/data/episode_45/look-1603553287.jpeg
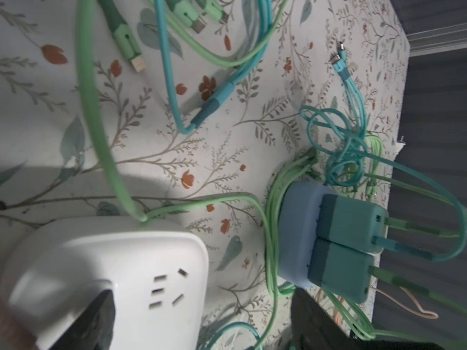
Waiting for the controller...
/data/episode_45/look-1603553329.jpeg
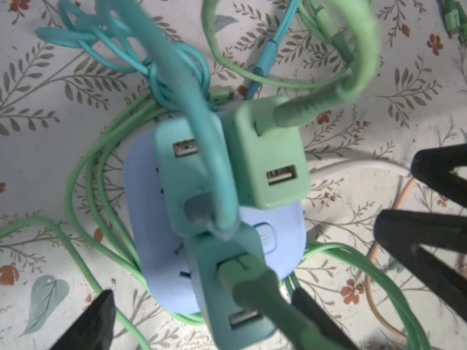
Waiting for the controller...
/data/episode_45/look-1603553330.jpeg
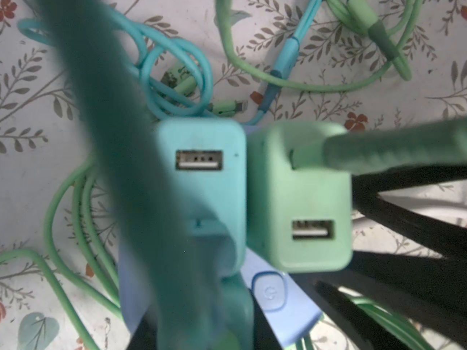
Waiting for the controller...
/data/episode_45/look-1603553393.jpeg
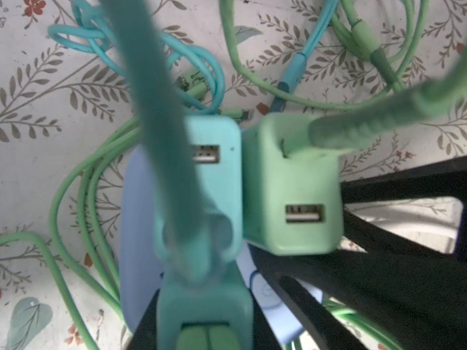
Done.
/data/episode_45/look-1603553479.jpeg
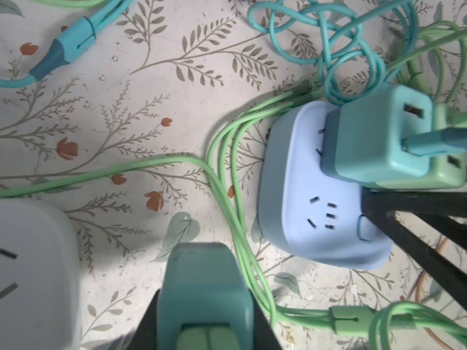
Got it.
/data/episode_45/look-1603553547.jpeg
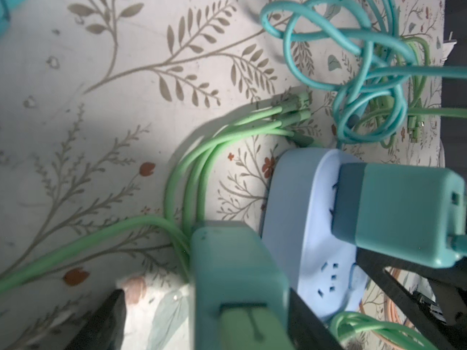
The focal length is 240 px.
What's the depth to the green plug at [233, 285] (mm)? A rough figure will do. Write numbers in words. Seventy-five millimetres
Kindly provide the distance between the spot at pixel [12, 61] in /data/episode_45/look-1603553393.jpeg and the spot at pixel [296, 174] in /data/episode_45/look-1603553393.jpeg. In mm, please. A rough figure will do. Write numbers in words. One hundred sixty-four millimetres
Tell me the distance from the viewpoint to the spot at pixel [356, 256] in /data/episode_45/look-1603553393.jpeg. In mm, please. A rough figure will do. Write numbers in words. Seventy-nine millimetres
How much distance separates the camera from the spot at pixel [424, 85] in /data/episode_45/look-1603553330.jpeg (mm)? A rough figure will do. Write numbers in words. One hundred seventy-five millimetres
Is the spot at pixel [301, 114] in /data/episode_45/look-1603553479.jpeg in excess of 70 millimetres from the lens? Yes
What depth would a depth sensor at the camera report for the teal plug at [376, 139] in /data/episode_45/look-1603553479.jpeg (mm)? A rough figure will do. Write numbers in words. One hundred thirty millimetres
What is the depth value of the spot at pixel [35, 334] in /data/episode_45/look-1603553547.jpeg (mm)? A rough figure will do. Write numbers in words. Seventy-five millimetres
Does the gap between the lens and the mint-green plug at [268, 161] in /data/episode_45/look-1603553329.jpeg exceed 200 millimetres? No
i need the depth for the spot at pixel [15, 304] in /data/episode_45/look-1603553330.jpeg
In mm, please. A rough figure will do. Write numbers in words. One hundred eighteen millimetres
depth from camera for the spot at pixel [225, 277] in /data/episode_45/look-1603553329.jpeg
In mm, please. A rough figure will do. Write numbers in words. Eighty-two millimetres
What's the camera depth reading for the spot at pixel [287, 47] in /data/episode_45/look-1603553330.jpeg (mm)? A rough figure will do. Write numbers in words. One hundred thirty-nine millimetres
